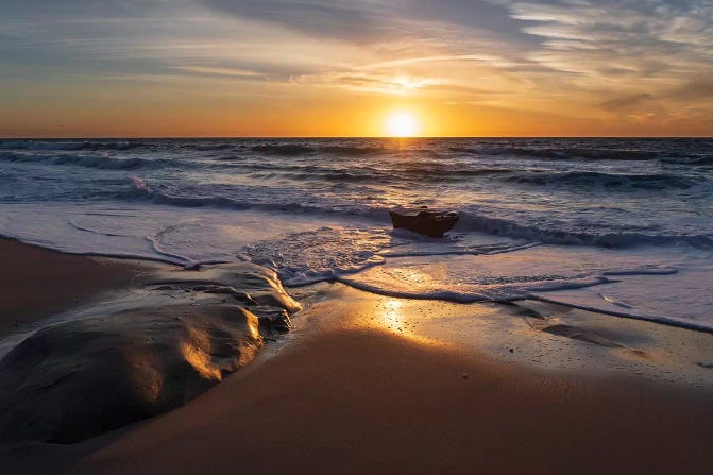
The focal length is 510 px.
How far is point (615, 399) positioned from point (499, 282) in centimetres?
264

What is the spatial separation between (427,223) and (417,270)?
7.34ft

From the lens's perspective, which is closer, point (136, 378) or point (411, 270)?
point (136, 378)

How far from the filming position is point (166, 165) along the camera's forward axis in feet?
80.1

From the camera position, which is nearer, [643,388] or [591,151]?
[643,388]

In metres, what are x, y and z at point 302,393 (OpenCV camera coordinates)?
(-0.33, 0.96, 3.15)

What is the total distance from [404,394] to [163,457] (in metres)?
1.39

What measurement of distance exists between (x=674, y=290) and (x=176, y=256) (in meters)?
5.88

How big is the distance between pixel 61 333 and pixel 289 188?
12.3m

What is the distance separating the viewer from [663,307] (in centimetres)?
483

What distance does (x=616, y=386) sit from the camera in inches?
128

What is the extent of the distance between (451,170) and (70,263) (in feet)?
56.4

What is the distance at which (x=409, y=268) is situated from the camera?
6414 mm

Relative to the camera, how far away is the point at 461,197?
13.8 meters

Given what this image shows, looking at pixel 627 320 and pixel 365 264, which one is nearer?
pixel 627 320

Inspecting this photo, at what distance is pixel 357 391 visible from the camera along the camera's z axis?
10.4ft

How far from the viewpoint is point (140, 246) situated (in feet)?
24.2

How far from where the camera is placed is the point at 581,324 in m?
4.38

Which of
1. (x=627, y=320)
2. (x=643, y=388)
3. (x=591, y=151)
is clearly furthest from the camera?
(x=591, y=151)

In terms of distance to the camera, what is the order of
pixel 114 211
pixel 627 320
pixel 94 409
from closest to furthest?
pixel 94 409, pixel 627 320, pixel 114 211

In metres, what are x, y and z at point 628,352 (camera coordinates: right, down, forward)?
(2.03, 0.86, 3.80)

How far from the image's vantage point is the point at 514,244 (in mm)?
7987

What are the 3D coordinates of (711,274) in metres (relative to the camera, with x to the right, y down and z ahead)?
(4.24, 0.44, 6.06)
